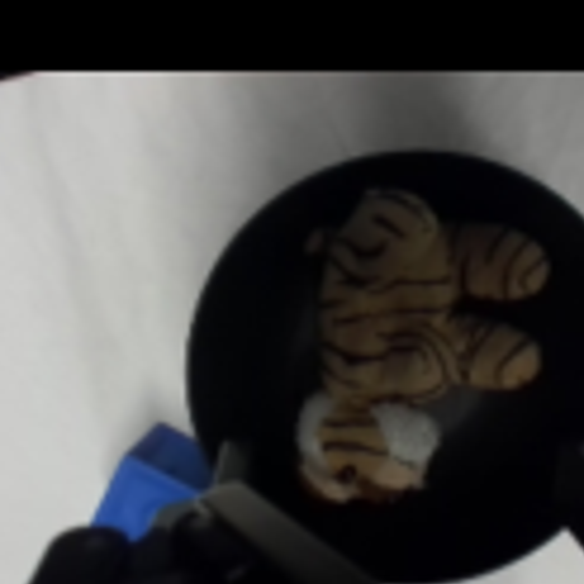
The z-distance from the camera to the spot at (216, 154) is 28.3 centimeters.
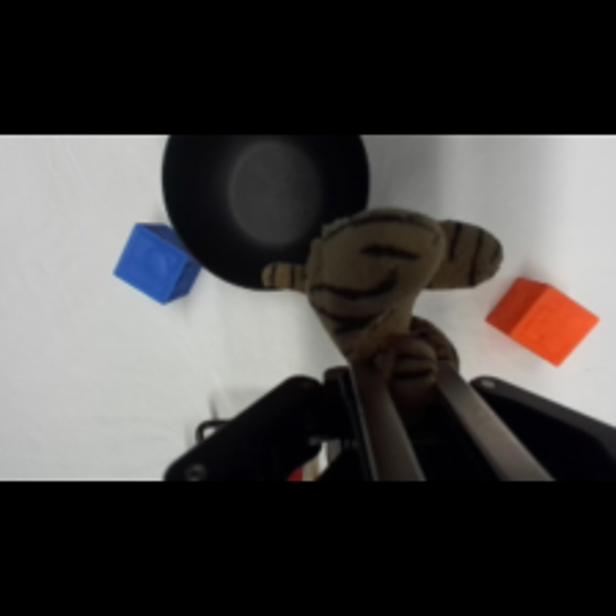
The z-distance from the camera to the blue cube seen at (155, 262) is 31.0 centimeters.
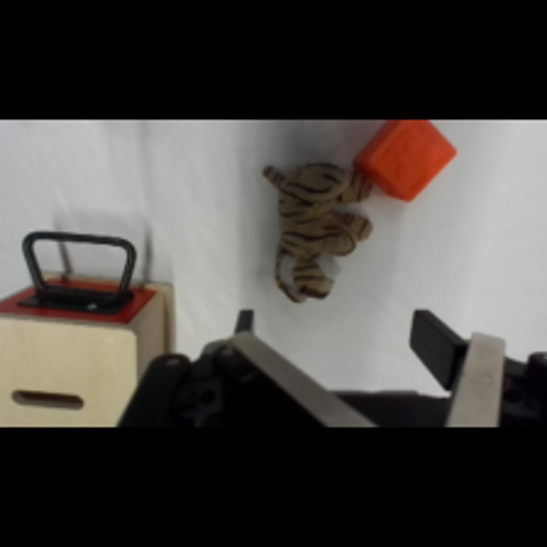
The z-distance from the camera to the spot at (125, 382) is 25.9 centimeters.
